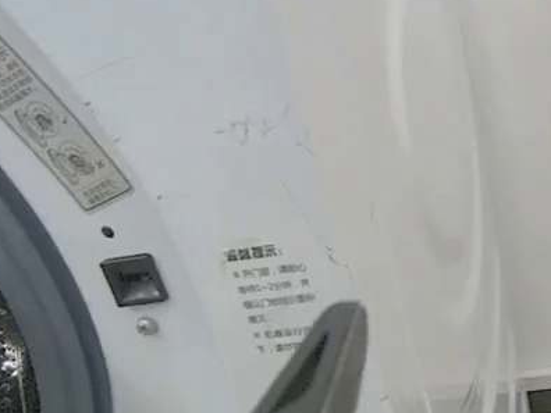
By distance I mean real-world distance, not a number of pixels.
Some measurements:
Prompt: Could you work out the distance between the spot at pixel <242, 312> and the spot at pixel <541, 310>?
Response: ~0.618 meters

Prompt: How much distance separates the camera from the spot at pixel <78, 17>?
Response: ~0.260 meters

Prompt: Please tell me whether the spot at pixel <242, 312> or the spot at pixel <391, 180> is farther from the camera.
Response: the spot at pixel <391, 180>

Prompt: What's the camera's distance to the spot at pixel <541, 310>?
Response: ~0.796 meters

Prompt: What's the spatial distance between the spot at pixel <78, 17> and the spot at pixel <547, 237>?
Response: ~0.630 meters

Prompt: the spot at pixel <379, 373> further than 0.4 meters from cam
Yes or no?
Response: no

